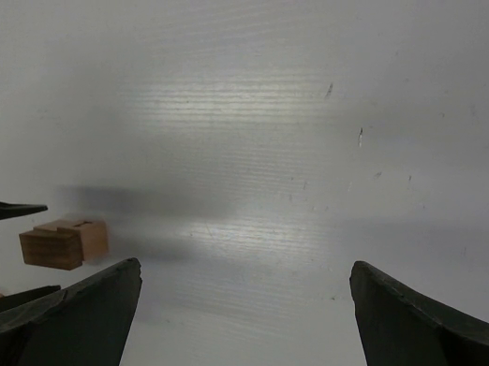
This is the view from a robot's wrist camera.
the block seen at (45, 248) lateral side relative to the gripper = left
approach-axis distance from the gripper tips to the block seen at (45, 248) = 10.7 centimeters
